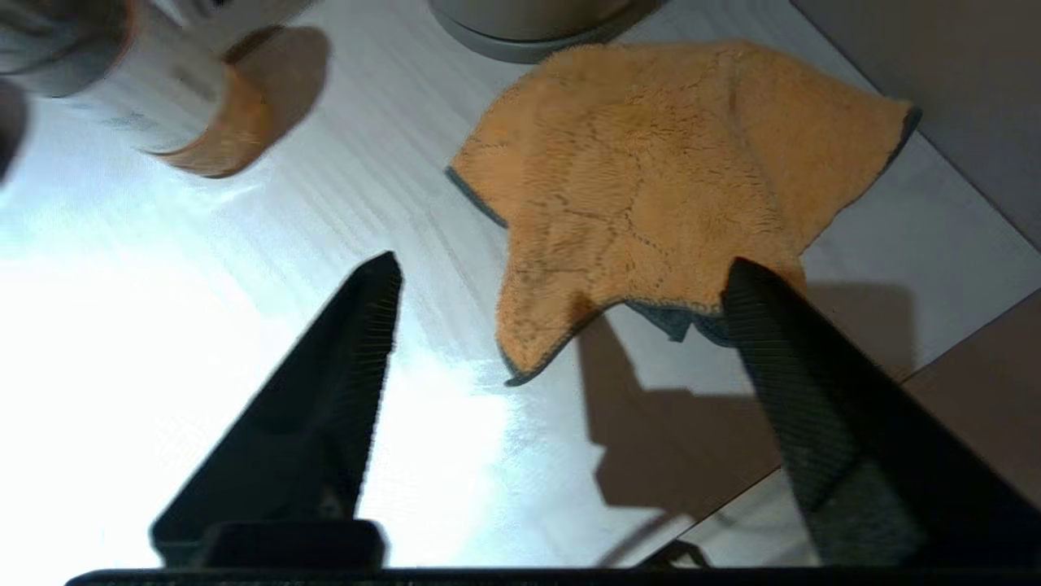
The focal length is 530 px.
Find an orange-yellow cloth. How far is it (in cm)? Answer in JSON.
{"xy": [663, 159], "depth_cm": 19.8}
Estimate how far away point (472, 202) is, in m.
0.263
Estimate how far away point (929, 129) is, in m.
0.239
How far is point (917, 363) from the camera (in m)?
0.226
